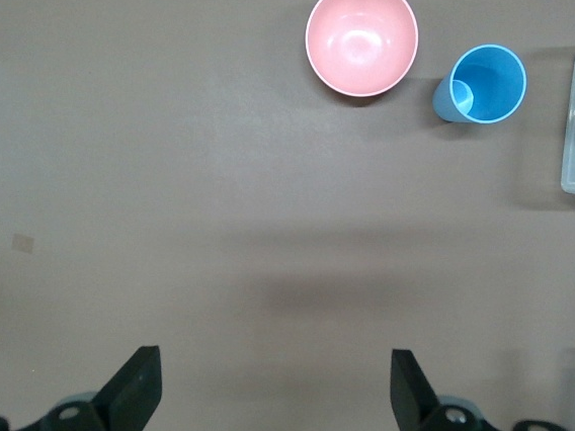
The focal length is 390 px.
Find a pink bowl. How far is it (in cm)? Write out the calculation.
Location: (361, 25)
Edges: (306, 38), (417, 38)
Size in pixels = 417 - 306 = 111 px
Physical size ≈ 13.5 cm
Distance = focal length · physical size / size in pixels = 390 · 13.5 / 111 = 47.4 cm
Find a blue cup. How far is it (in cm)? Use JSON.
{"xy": [483, 89], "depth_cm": 49.4}
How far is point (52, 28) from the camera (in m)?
0.521
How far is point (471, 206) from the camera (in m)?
0.542
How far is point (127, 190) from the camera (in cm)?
54.5
